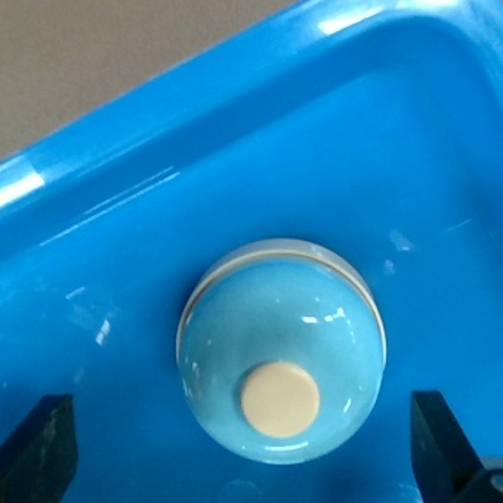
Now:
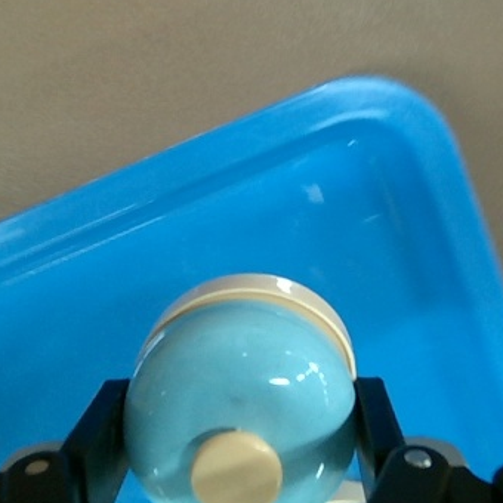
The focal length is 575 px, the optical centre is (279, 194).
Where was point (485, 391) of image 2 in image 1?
out of view
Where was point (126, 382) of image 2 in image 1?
on the gripper
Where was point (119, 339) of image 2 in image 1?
[125, 344]
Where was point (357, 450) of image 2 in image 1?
on the gripper
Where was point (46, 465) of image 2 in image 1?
on the gripper
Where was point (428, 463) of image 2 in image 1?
on the gripper
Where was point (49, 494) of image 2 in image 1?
on the gripper
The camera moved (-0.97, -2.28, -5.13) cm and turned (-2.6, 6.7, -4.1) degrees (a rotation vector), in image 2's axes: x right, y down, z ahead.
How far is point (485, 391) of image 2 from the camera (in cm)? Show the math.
Same point in image 1: out of view, so can't triangulate
Depth ~ 22.7 cm
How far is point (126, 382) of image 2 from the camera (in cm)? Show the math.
Same point in image 1: it moves with the camera, so can't triangulate
Depth ~ 14.9 cm
